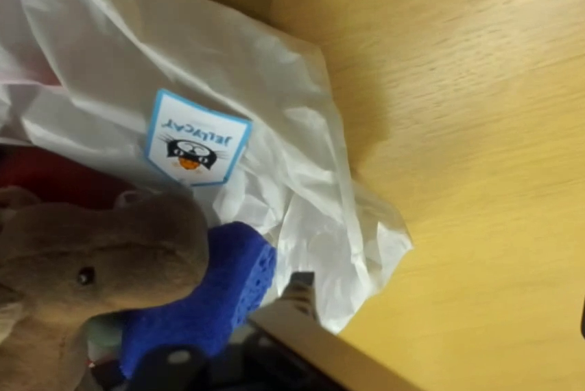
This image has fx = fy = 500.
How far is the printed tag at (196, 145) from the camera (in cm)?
17.9
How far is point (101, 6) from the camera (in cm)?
15.6
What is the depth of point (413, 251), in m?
0.381
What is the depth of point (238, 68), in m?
0.176
